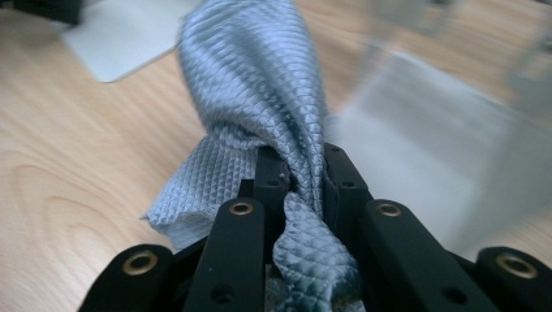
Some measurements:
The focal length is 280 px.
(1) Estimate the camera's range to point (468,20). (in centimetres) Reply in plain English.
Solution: The depth of point (468,20) is 22.3cm.
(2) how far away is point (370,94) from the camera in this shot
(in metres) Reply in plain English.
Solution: In camera coordinates, point (370,94) has a depth of 0.182m.
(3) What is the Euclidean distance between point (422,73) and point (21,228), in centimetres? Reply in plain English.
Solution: From point (422,73) to point (21,228) it is 24.8cm.
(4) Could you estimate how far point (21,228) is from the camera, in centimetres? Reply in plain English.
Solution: Point (21,228) is at a depth of 13.6cm.
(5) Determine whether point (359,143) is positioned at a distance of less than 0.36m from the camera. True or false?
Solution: true
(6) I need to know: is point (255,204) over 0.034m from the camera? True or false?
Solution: true
